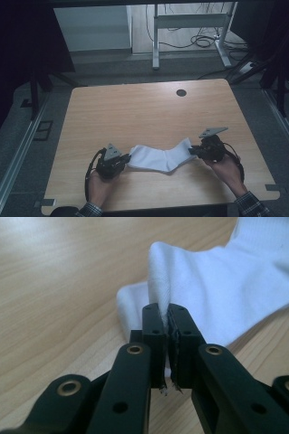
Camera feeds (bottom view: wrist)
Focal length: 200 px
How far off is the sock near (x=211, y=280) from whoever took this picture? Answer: approximately 16.9 centimeters
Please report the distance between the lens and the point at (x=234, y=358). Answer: approximately 6.9 centimeters
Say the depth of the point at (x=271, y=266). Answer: approximately 17.9 centimeters
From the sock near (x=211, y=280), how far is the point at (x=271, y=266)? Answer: approximately 6.4 centimeters
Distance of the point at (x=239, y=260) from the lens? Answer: approximately 18.9 centimeters
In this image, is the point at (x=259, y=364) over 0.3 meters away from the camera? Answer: no
